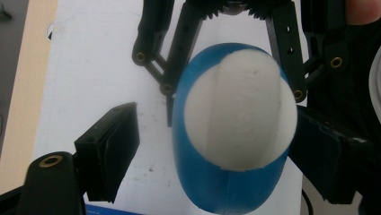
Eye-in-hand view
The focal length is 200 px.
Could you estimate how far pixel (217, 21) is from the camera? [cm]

about 36.0 cm

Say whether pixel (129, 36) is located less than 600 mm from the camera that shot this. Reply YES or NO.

YES

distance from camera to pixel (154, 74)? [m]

about 0.114 m

